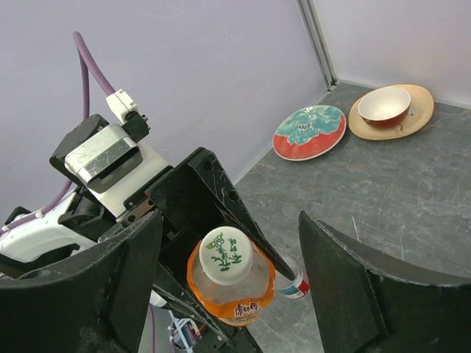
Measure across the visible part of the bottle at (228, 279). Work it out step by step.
Actual span ≈ 5.4 cm
Edge pixels: (203, 305), (258, 250)
Apparent span = √((258 - 203)² + (305 - 250)²) = 78 px
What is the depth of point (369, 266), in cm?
7.8
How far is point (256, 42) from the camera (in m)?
0.804
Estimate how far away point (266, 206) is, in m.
0.774
